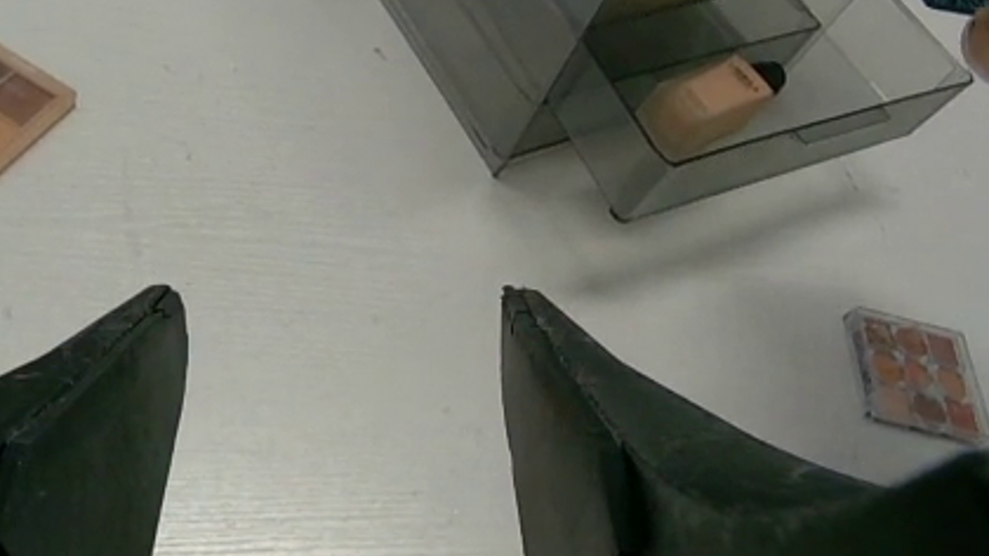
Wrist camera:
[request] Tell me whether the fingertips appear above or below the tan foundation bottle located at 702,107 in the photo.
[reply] In the photo, the fingertips are below the tan foundation bottle located at 702,107.
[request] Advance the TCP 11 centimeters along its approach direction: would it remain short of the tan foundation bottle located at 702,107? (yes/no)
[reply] Yes
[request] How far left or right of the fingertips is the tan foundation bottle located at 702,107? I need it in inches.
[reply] Roughly 6.6 inches to the right.
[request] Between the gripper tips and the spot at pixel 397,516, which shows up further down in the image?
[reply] In the image, the spot at pixel 397,516 appears further down.
